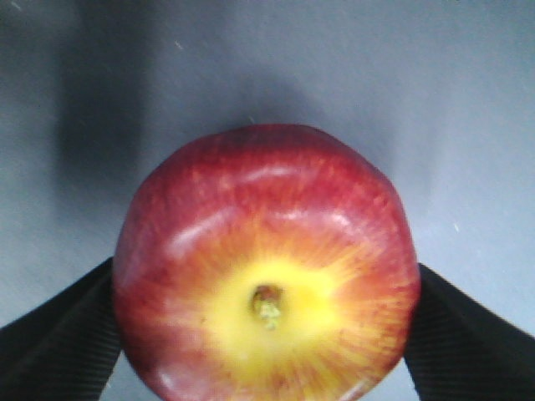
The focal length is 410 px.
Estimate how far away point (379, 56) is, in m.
0.14
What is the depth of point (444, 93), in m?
0.15
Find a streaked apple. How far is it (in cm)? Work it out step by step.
Pixel: (266, 279)
Edge pixels: (114, 262), (415, 262)
Apparent span = 415 − 114 = 301 px
Physical span ≈ 7.0 cm
Distance = focal length × physical span / apparent span = 410 × 7.0 / 301 = 9.5 cm
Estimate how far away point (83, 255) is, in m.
0.15
